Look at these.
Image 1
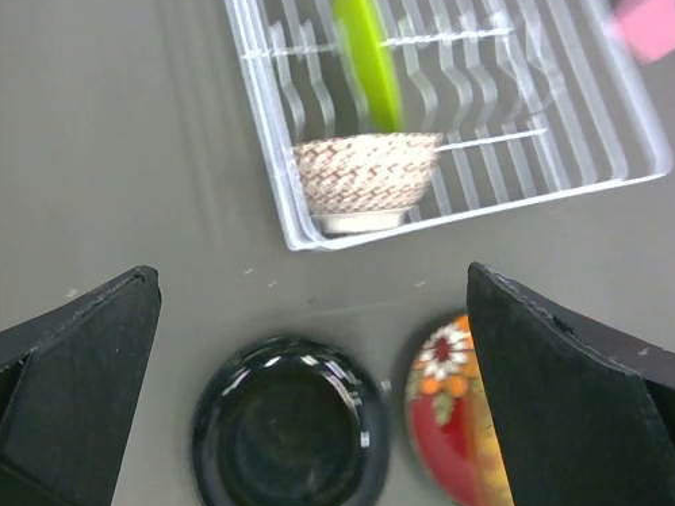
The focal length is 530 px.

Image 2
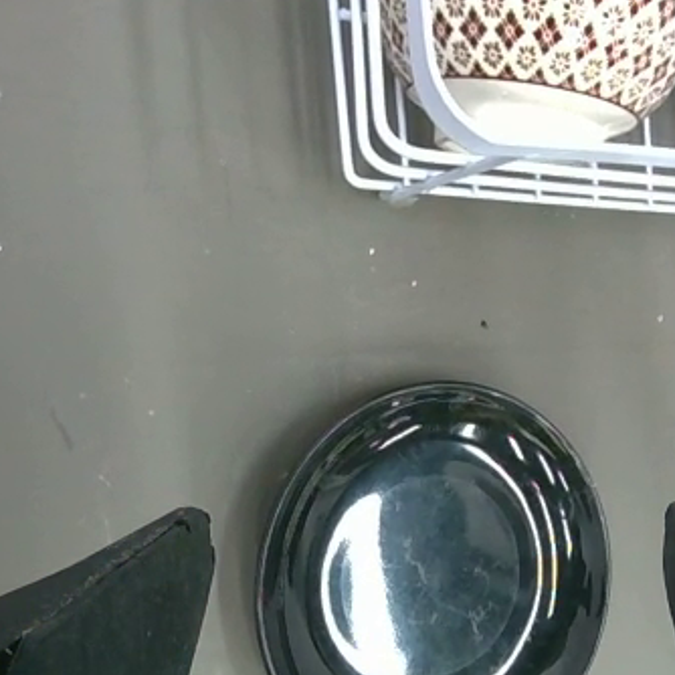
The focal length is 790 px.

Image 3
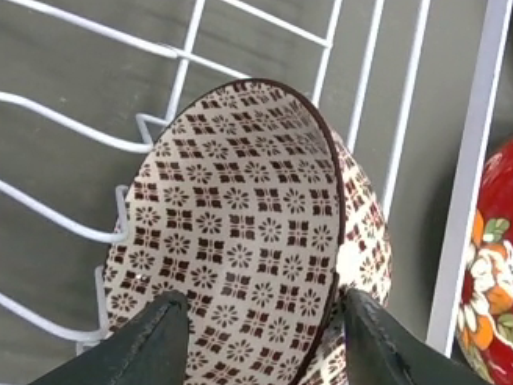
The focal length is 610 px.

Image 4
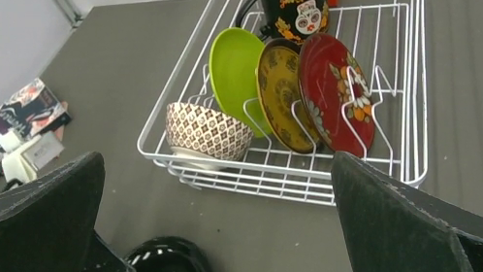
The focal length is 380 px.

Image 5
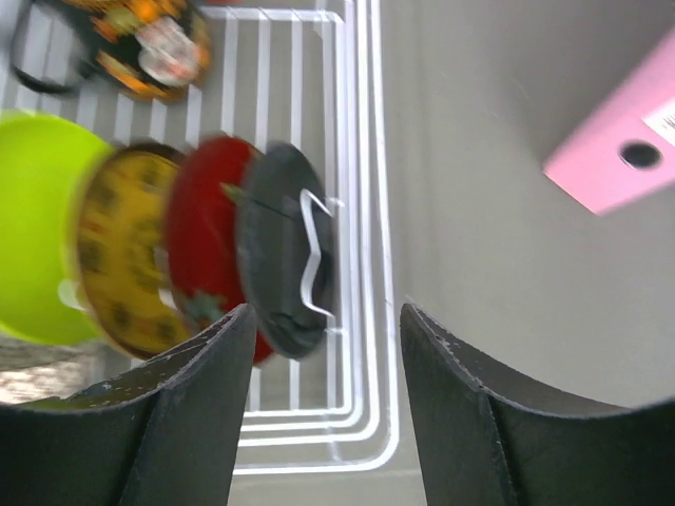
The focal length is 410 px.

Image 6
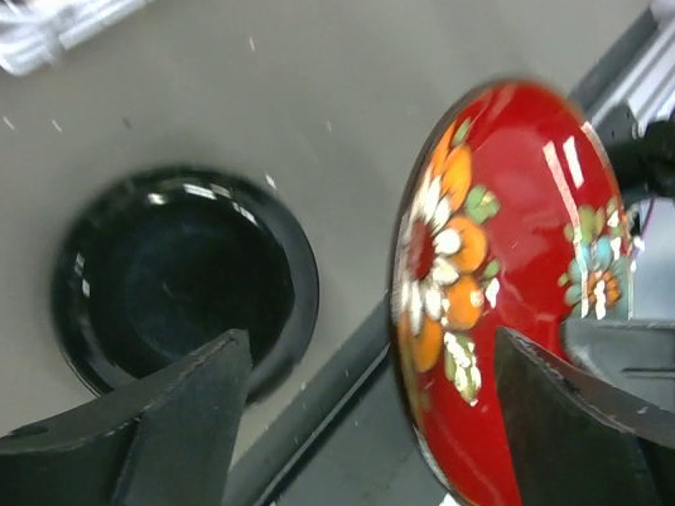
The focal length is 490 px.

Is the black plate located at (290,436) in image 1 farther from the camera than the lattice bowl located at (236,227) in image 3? yes
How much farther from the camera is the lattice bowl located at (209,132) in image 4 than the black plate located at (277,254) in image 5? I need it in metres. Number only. 0.166
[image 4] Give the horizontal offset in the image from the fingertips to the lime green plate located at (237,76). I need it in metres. 0.018 right
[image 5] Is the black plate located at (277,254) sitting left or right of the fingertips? left
